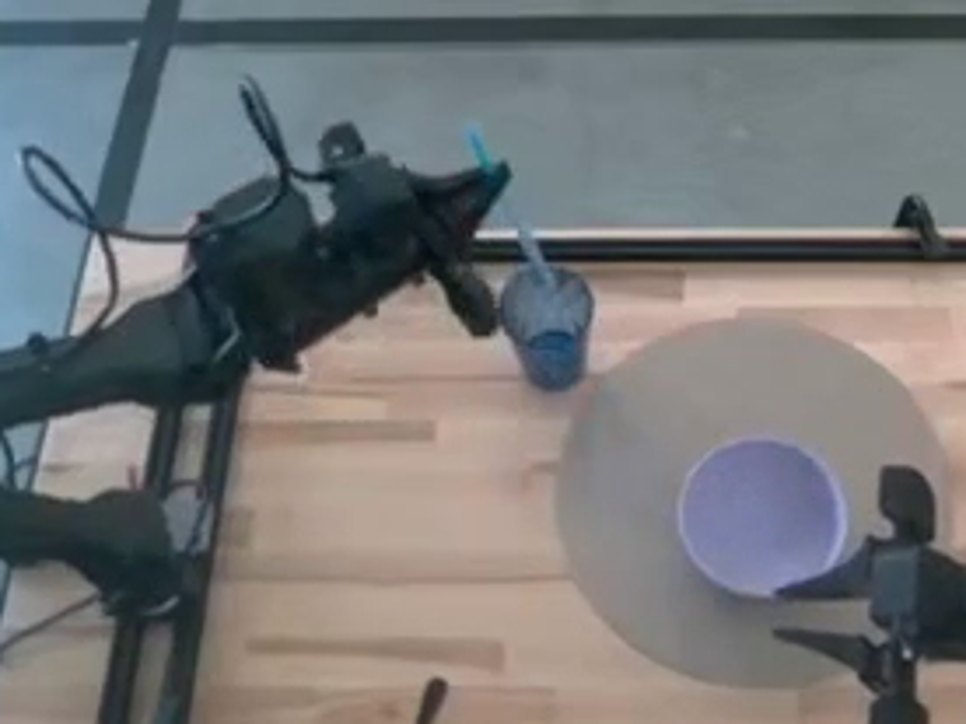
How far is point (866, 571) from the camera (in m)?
0.71
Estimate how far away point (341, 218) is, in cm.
75.7
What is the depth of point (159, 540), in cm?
91.9
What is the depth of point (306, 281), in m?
0.72
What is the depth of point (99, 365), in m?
0.72
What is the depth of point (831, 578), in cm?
73.4
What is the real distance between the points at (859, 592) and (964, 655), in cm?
8.7
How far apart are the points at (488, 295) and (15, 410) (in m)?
0.31
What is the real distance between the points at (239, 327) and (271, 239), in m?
0.07
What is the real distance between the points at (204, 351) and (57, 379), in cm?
8.9
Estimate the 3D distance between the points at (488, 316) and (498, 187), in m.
0.11
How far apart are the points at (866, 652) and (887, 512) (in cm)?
9.0
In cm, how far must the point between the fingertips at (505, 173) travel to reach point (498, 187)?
1.4
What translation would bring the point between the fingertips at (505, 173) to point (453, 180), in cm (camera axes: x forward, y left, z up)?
-1.9, 3.6, -0.9
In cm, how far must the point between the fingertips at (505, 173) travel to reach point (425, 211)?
6.7
